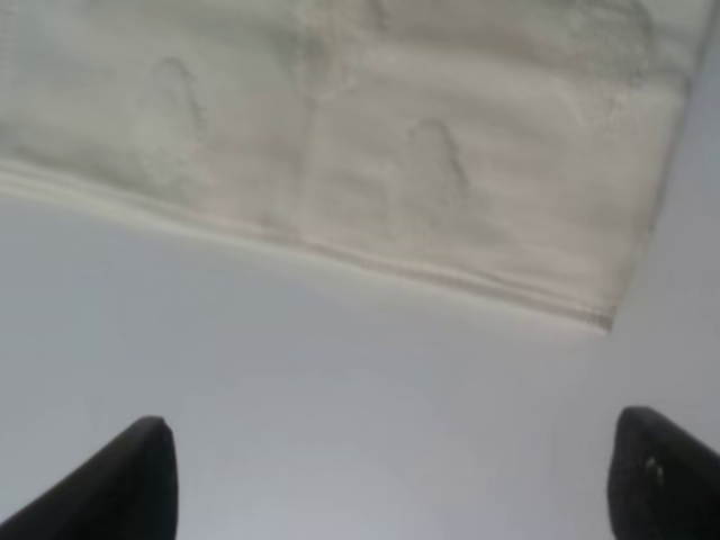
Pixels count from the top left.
Q1. Compute the norm of the vector from the surface at (92,333) to the surface at (558,276). A rough figure will do.
A1. About 16cm.

Q2. What's the range from the camera to the surface at (126,272)? A rough figure will do.
A2. About 24cm.

Q3. If you stretched a string from the surface at (363,246) straight to the towel at (450,169), how long would it be? A rough figure will do.
A3. About 4cm.

Q4. What is the direct line distance between the surface at (518,200) and the surface at (126,272)? A rough figure will do.
A4. About 14cm.

Q5. Could you check which is nearer to the camera, the surface at (683,93) or the surface at (684,457)?
A5. The surface at (684,457).

Q6. How far into the scene is the towel at (450,169), counting from the camera? A rough figure will do.
A6. About 24cm.

Q7. I need the actual distance from the surface at (683,93) to the surface at (684,457), not the on-screen one. A rough figure will do.
A7. About 16cm.

Q8. Tell me the distance from the viewpoint to the surface at (92,333). A rough figure will do.
A8. About 24cm.

